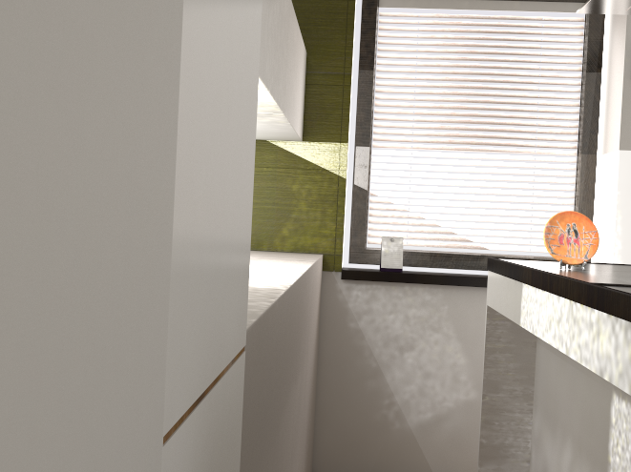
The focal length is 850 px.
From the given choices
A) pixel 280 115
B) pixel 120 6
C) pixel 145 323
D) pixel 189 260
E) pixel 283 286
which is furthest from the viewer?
pixel 280 115

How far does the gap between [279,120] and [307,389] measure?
3.44 feet

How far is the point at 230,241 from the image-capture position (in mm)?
1001

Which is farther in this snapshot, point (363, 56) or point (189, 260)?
point (363, 56)

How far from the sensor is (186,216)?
73 cm

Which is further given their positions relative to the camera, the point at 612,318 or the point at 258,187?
the point at 258,187

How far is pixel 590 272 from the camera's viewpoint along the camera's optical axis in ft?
8.81

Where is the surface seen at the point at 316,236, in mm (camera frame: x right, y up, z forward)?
(4, 0, 4156)

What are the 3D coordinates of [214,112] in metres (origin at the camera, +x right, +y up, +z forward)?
(-0.10, 0.12, 0.85)

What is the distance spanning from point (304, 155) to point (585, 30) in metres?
1.53

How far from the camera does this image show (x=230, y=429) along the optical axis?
1084mm

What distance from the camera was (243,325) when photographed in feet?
3.83

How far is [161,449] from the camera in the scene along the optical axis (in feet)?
2.18

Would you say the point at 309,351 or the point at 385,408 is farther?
the point at 385,408

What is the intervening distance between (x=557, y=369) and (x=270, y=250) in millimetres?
1585

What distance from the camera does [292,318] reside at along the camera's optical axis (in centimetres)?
220

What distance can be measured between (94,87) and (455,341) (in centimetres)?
382

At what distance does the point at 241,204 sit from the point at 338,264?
3079 mm

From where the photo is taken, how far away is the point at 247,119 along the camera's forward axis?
1098 millimetres

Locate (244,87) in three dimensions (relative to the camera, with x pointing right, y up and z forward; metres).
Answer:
(-0.09, 0.19, 1.06)

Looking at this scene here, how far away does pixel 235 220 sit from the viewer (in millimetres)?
1032

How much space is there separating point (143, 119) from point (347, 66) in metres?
3.66

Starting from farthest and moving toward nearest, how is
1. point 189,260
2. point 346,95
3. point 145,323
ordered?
point 346,95, point 189,260, point 145,323
